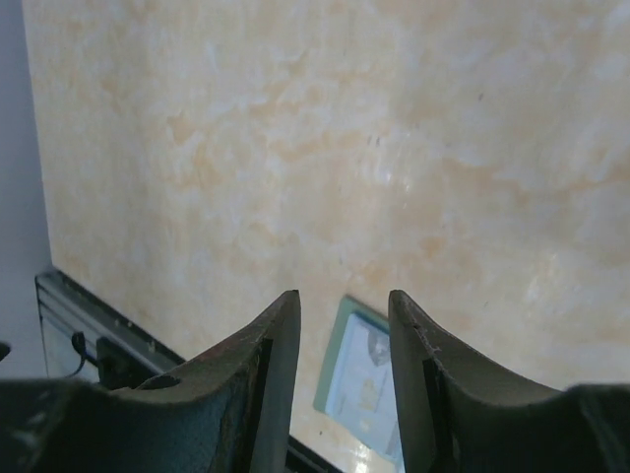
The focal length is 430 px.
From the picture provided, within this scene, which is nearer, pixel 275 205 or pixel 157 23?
pixel 275 205

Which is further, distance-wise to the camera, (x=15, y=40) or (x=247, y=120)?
(x=15, y=40)

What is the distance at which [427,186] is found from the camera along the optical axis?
0.249m

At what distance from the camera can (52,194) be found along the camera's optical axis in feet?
2.011

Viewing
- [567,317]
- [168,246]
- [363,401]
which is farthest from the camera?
[168,246]

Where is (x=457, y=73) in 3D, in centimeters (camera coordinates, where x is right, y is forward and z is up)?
(7.8, 22.5, 8.9)

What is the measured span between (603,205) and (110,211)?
0.493 m

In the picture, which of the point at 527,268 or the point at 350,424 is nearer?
the point at 527,268

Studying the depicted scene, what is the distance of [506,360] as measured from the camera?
236mm

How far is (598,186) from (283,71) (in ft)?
0.705

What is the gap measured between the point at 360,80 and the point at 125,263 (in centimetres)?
37.5

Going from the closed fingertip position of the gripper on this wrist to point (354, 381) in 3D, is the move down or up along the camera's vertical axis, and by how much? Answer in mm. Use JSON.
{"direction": "down", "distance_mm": 83}

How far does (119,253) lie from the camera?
52.0cm

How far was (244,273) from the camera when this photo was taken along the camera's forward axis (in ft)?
1.235

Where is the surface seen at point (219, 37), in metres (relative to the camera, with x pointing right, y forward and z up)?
(-0.075, 0.342, 0.156)

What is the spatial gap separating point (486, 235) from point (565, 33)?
0.106 meters

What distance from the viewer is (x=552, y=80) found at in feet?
0.642

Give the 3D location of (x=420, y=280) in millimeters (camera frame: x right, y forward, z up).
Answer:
(67, 264, -28)

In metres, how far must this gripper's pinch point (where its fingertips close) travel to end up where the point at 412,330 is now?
0.049

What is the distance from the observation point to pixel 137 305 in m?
0.517

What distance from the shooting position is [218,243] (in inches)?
15.47

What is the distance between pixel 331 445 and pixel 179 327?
21.0 cm

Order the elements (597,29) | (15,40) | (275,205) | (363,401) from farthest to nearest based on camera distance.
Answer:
1. (15,40)
2. (275,205)
3. (363,401)
4. (597,29)

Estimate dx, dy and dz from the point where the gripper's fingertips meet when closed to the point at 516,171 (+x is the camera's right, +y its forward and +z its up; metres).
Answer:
(0.095, 0.066, 0.055)

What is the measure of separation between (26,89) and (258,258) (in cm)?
49.5

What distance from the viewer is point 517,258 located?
0.222 meters

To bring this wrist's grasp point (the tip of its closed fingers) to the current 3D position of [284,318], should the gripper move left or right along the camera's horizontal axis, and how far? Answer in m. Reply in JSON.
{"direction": "left", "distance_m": 0.018}
